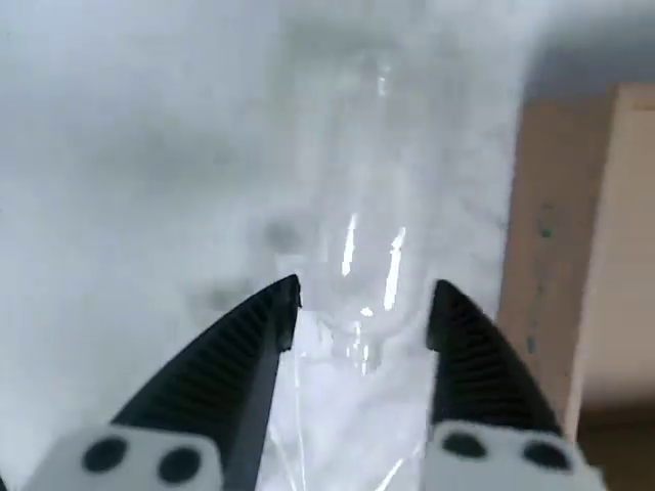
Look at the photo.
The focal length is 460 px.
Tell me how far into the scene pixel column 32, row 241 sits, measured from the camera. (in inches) 7.2 in
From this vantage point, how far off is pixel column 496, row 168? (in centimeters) 19.7 cm
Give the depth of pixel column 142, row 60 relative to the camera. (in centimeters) 17.5 cm
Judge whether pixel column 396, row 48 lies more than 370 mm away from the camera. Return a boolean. False
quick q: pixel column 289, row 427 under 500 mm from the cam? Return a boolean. True
